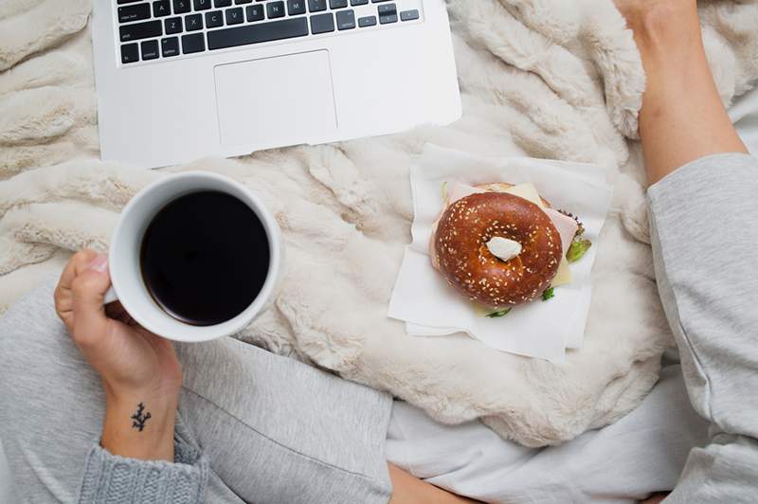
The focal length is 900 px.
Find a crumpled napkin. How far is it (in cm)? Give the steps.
Location: (526, 318)
Edge pixels: (442, 335), (560, 161)
Apparent size = sqrt((560 - 442)**2 + (335 - 161)**2) = 210 px
Actual size ~ 16.7 cm
Distance = focal length * actual size / apparent size = 900 * 16.7 / 210 = 71.6 cm
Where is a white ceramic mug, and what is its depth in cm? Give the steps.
Location: (132, 245)
Edge pixels: (107, 302), (259, 200)
Apparent size = sqrt((259 - 107)**2 + (302 - 200)**2) = 183 px
Actual size ~ 10.9 cm
Distance = focal length * actual size / apparent size = 900 * 10.9 / 183 = 53.6 cm
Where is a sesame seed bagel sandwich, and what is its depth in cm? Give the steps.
Location: (504, 245)
Edge pixels: (432, 234), (580, 257)
Apparent size = sqrt((580 - 432)**2 + (257 - 234)**2) = 150 px
Actual size ~ 11.3 cm
Distance = focal length * actual size / apparent size = 900 * 11.3 / 150 = 67.8 cm
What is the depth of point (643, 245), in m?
0.727
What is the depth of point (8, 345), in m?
0.647
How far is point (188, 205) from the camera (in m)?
0.567
